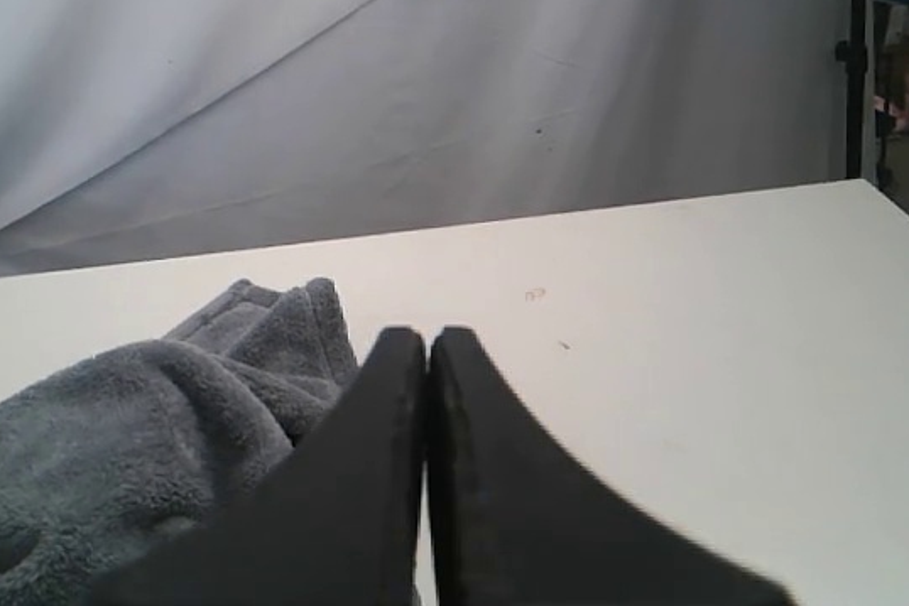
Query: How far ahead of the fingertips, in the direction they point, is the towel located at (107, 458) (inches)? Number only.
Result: 7.4
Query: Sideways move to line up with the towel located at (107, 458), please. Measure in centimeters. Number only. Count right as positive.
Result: -12.7
